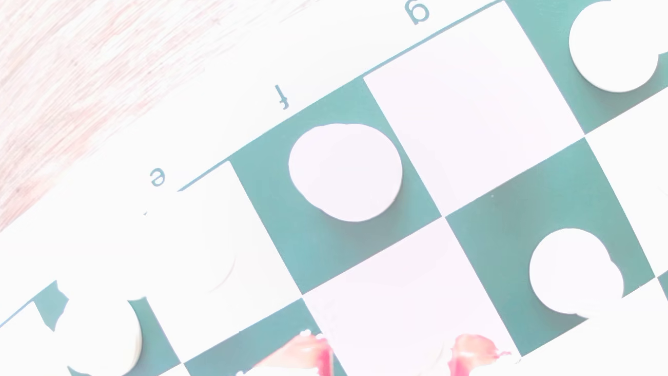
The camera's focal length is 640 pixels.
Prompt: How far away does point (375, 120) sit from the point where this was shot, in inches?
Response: Maybe 5.7 in.

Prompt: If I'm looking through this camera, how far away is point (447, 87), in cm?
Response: Around 14.3 cm.

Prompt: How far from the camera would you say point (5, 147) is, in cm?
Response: The camera is 16.8 cm from point (5, 147).

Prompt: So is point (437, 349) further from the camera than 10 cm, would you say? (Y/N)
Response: Y

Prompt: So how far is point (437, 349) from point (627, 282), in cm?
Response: 4.8 cm or so.

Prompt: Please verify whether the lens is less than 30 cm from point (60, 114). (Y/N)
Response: Y

